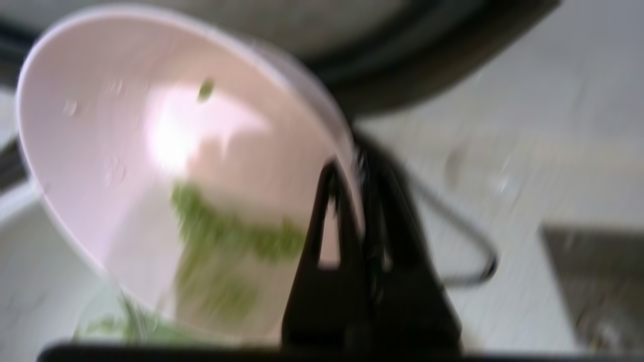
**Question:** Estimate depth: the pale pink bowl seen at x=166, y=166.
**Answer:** I'd estimate 8 inches.

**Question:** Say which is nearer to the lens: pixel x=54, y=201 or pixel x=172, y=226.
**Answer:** Going with pixel x=54, y=201.

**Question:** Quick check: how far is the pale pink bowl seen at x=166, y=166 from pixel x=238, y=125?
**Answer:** 2 inches

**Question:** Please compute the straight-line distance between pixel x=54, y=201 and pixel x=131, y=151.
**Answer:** Straight line: 2 inches.

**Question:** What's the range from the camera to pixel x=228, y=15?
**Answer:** Around 10 inches.

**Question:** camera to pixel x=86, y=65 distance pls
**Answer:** Estimated at 6 inches.

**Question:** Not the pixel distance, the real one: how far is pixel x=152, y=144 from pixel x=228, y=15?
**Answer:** ~5 inches

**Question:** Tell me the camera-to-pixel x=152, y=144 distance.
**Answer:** Estimated at 8 inches.

